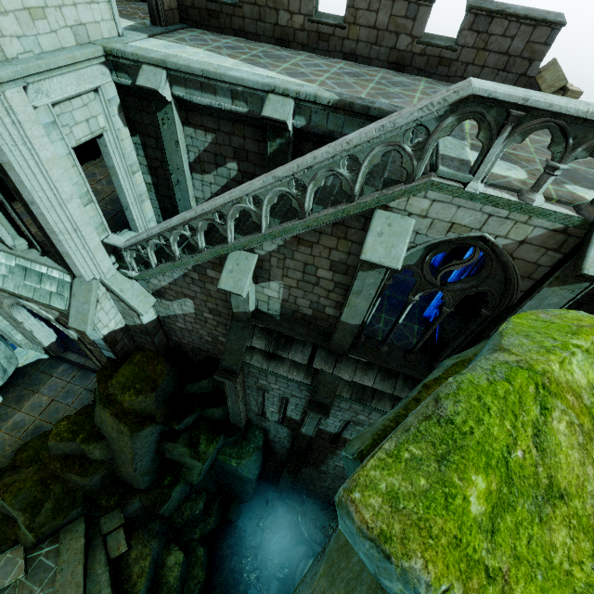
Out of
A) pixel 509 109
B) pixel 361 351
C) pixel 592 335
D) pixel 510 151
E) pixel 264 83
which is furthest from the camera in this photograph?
pixel 361 351

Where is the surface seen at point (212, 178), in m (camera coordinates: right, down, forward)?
(-2.69, -3.74, 9.39)

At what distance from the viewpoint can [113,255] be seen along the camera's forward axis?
976 cm

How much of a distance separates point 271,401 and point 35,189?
383 inches

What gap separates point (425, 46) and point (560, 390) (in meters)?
9.68

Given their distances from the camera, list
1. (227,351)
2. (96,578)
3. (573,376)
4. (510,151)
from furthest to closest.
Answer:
(96,578), (227,351), (510,151), (573,376)

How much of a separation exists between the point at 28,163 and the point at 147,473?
11.0 m

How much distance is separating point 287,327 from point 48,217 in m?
6.83

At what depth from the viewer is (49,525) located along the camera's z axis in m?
10.4

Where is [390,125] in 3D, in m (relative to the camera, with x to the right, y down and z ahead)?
(1.40, -2.56, 4.45)

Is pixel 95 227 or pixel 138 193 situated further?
pixel 138 193

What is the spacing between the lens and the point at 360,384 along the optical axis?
8969 mm

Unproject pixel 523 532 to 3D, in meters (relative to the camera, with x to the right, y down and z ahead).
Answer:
(1.77, 1.84, 2.32)

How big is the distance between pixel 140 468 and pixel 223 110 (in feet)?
40.6

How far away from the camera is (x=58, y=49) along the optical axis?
21.7ft

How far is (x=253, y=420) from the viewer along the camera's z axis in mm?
14398

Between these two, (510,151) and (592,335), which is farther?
(510,151)

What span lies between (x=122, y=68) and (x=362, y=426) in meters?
13.0

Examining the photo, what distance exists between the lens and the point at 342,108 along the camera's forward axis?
6551 millimetres

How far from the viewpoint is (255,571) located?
16578 mm

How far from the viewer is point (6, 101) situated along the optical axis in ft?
18.9

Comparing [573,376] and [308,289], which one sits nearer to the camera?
[573,376]

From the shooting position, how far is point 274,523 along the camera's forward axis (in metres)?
18.0
